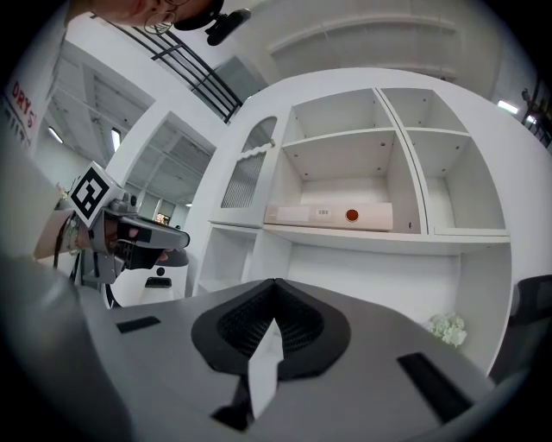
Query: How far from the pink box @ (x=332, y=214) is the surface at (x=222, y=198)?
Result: approx. 425mm
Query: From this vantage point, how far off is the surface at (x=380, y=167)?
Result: approx. 392mm
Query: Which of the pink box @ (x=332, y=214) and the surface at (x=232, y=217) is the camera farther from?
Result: the surface at (x=232, y=217)
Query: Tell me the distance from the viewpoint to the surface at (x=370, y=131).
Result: approx. 284mm
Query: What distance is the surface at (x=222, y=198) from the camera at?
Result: approx. 509mm
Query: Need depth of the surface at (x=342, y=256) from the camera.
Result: approx. 448mm
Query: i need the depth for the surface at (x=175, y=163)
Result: approx. 2014mm
